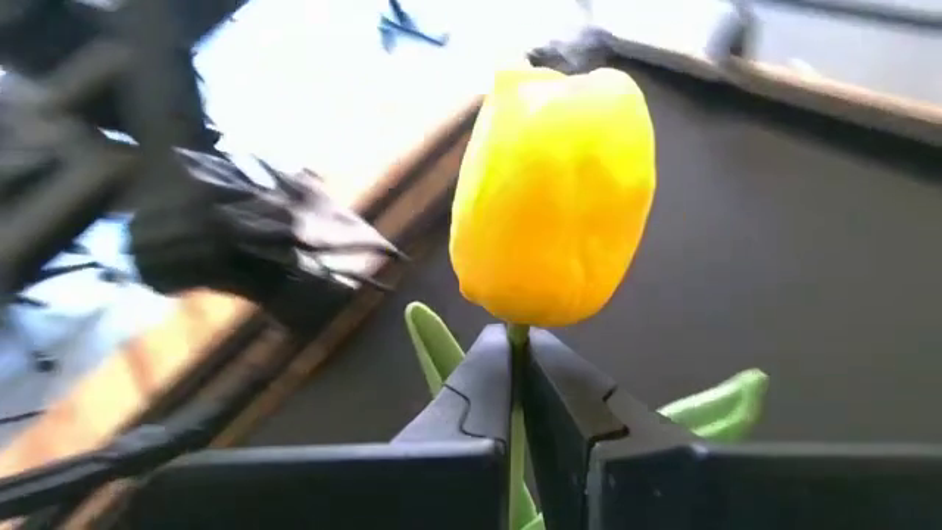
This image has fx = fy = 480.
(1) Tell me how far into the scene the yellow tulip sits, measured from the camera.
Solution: Approx. 7.9 cm.
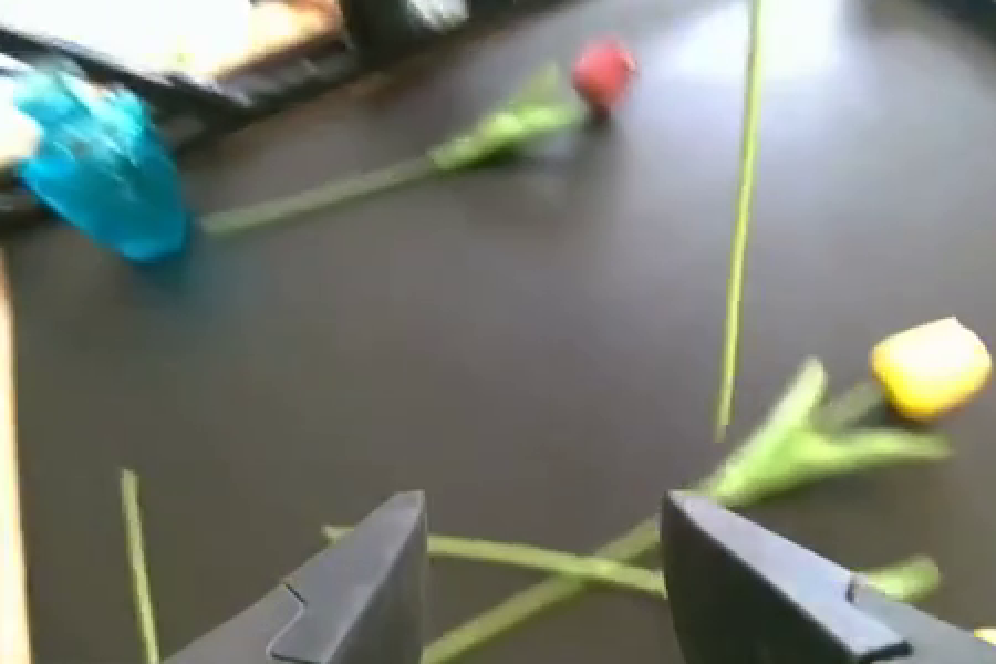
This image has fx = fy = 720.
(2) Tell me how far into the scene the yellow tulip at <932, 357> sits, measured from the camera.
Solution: Approx. 33.9 cm.
